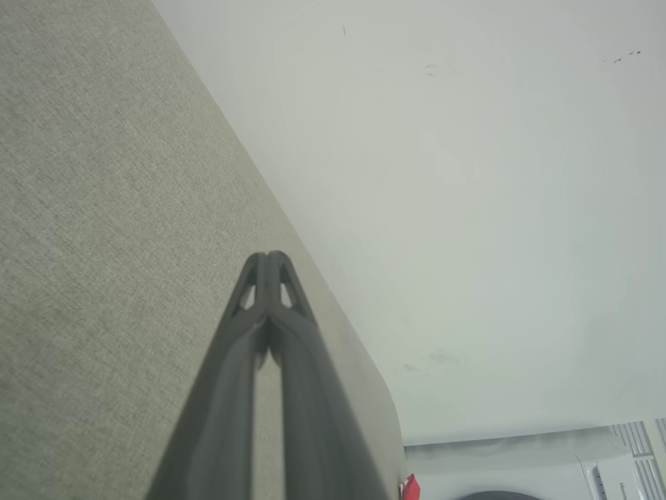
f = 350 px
(1) depth of the surface at 181,363
Write numbers in words.
Solution: Twenty centimetres.
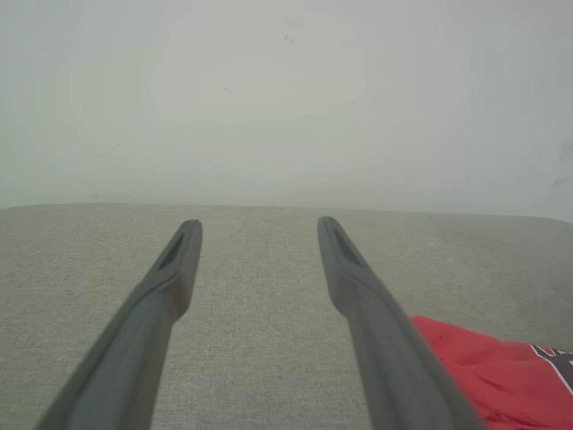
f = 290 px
(2) depth of the surface at 8,276
Write numbers in words.
Solution: Twenty-nine centimetres.
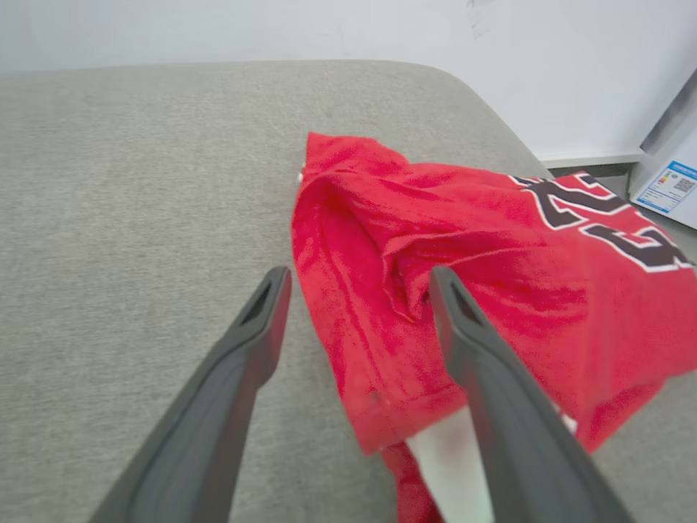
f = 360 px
(3) depth of the surface at 670,280
Write numbers in words.
Solution: Sixteen centimetres.
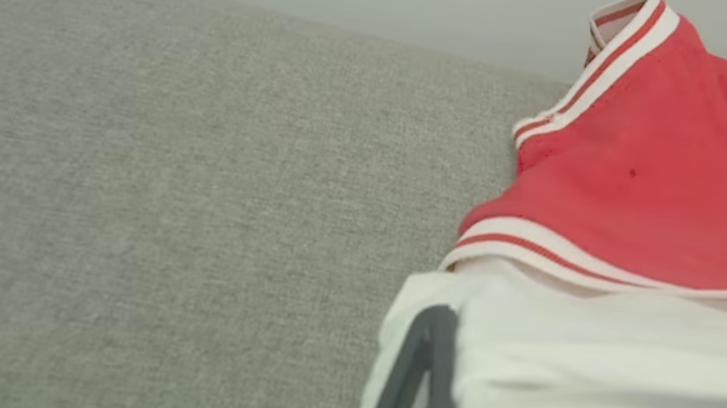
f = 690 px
(4) depth of the surface at 443,89
Write numbers in words.
Solution: Twenty-eight centimetres.
